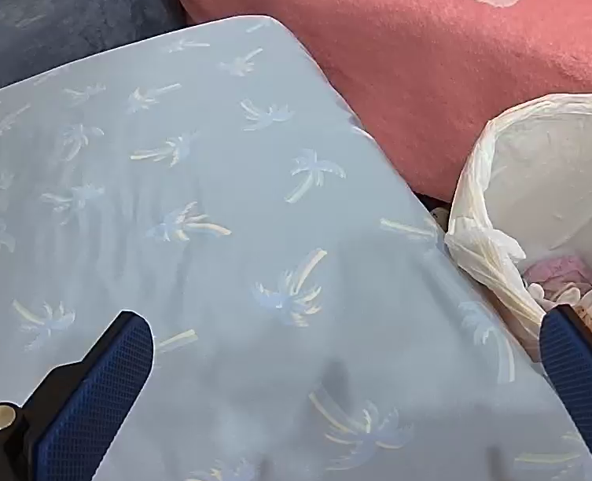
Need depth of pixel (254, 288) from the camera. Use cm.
27.6
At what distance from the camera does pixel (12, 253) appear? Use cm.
31.2
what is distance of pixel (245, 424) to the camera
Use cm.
22.6
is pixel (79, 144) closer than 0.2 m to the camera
nope
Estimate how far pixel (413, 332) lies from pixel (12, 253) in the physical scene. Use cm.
28.0
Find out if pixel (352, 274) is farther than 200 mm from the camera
yep
